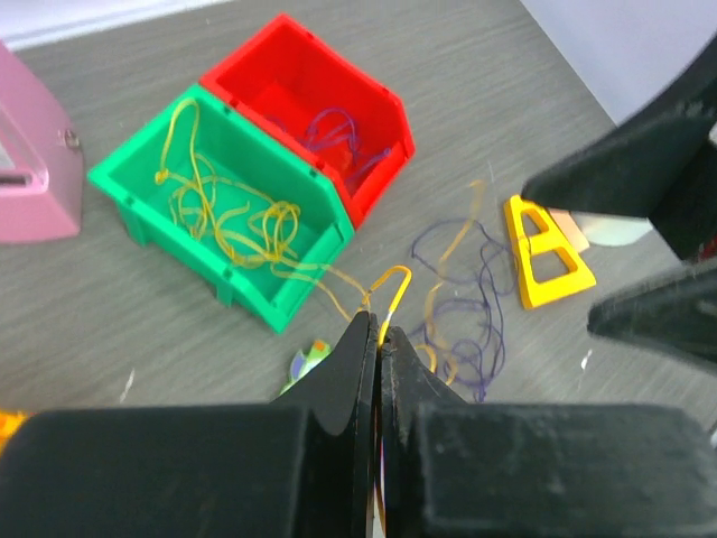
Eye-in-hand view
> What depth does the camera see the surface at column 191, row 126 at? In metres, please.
About 0.423 metres
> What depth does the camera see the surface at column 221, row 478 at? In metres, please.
About 0.032 metres
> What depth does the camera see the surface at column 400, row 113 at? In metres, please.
About 0.469 metres
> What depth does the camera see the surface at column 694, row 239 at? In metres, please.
About 0.221 metres
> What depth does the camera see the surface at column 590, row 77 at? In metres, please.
About 0.672 metres
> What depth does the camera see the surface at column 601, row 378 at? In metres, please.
About 0.510 metres
